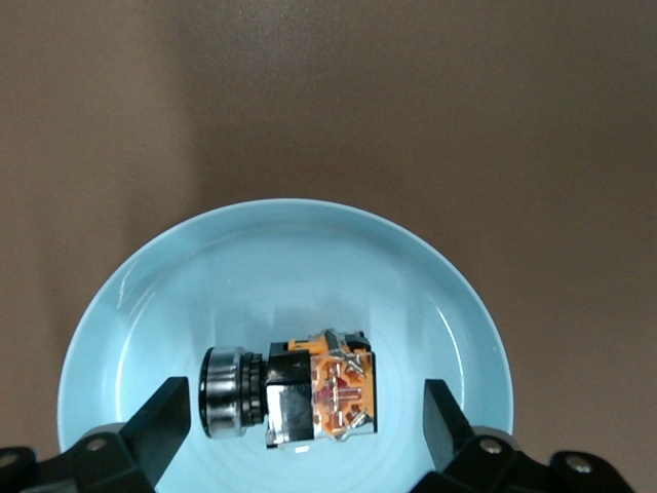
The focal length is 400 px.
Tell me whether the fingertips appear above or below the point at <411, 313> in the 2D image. below
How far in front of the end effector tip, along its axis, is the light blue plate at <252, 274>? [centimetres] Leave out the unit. 1.0
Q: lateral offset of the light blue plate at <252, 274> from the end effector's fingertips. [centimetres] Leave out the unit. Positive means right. -2.4
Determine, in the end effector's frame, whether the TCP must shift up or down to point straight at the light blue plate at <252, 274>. up
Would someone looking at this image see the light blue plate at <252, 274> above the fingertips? yes
